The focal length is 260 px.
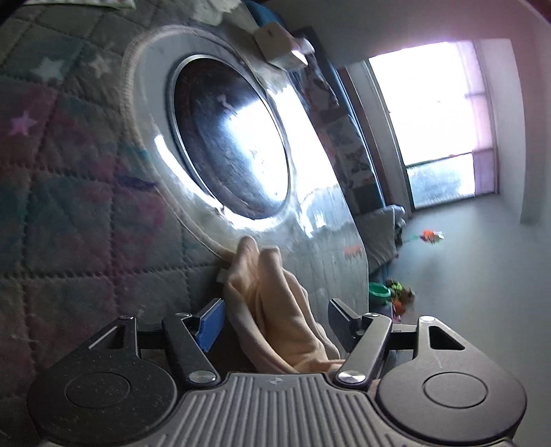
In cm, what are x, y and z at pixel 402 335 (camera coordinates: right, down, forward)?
(4.8, 3.6, 8.2)

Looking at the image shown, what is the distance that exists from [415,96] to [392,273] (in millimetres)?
2029

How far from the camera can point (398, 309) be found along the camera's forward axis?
218.1 centimetres

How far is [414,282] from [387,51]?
7.283 feet

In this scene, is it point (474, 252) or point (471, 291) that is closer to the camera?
point (471, 291)

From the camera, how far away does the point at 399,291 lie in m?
2.31

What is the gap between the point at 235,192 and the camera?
0.24 m

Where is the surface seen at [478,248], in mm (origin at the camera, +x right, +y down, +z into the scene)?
(2263, 89, 2170)

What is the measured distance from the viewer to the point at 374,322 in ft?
0.29

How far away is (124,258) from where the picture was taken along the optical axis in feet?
0.41

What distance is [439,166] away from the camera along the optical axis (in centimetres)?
262.1

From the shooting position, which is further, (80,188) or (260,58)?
(260,58)

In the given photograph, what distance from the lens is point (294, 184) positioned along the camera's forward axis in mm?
383

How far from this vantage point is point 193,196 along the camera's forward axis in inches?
7.41

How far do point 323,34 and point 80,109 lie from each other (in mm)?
2045

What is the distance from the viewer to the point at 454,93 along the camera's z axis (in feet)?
6.37

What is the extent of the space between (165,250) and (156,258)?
1.0 centimetres

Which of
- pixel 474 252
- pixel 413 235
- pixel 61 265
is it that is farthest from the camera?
pixel 413 235

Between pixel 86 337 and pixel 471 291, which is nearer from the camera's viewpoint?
pixel 86 337

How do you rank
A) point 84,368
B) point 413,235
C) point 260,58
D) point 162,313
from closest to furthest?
point 84,368, point 162,313, point 260,58, point 413,235

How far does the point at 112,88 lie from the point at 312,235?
34.3cm

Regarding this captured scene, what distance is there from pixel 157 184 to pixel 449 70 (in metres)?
3.11

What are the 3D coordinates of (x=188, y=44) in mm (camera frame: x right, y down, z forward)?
(-97, -218, 207)
